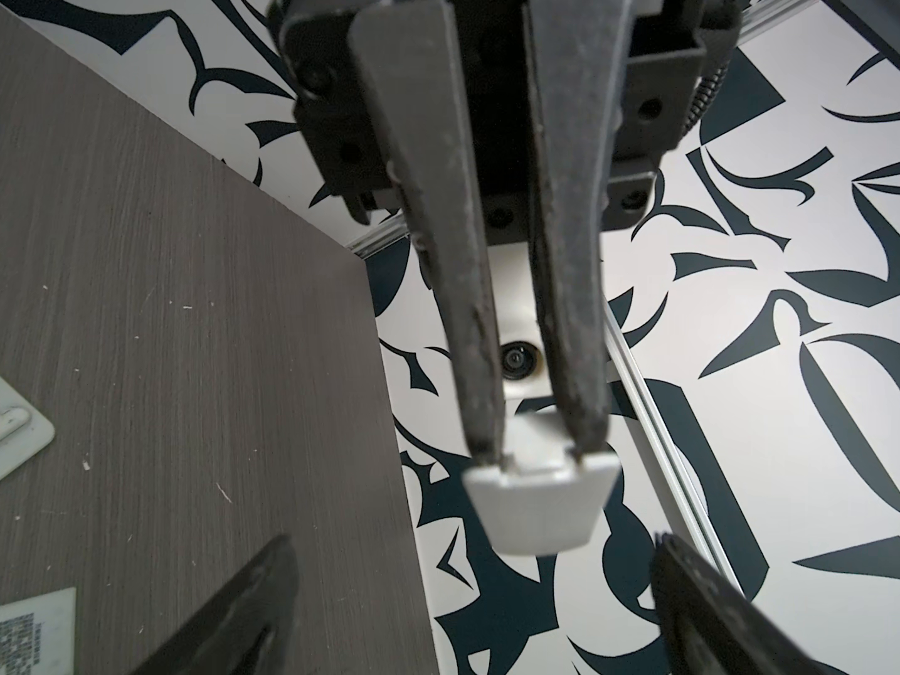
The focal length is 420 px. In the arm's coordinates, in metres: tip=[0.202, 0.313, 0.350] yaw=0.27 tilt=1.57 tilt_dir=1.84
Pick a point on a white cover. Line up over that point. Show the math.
White cover: at (540, 506)
Where the gripper would land: left of the image
Error right in the image ≈ -0.021 m, after correcting for the viewing angle (in raw pixels, the point is right of the landing spot)
Error up in the image ≈ -0.014 m
Image right, in the arm's axes = (cos(yaw), sin(yaw)) = (cos(0.27), sin(0.27)) = (0.964, 0.267)
Image up, in the arm's axes = (-sin(yaw), cos(yaw)) = (-0.267, 0.964)
Move = error right × image right + error up × image up = -0.021 × (0.964, 0.267) + (-0.014) × (-0.267, 0.964) = (-0.017, -0.019) m
Target = tip + move = (0.202, 0.313) + (-0.017, -0.019) = (0.185, 0.294) m
Length of the move = √((-0.017)² + (-0.019)²) = 0.025 m
Lined up before the move (within 0.02 m)? 0.025 ≥ 0.02, so no
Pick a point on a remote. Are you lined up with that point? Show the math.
Remote: at (56, 624)
Where the gripper would land: left of the image
Error right in the image ≈ 0.038 m
Error up in the image ≈ 0.092 m
Image right, in the arm's axes = (cos(yaw), sin(yaw)) = (cos(0.27), sin(0.27)) = (0.964, 0.267)
Image up, in the arm's axes = (-sin(yaw), cos(yaw)) = (-0.267, 0.964)
Move = error right × image right + error up × image up = 0.038 × (0.964, 0.267) + 0.092 × (-0.267, 0.964) = (0.012, 0.099) m
Target = tip + move = (0.202, 0.313) + (0.012, 0.099) = (0.214, 0.412) m
Length of the move = √(0.012² + 0.099²) = 0.100 m
Lined up (within 0.02 m)? 0.100 ≥ 0.02, so no
